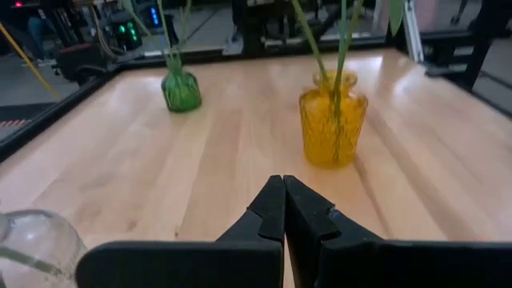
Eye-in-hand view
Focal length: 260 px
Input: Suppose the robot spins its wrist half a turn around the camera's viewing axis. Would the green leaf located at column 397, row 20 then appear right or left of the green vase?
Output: Left.
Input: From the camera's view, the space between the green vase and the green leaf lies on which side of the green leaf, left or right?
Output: Left.
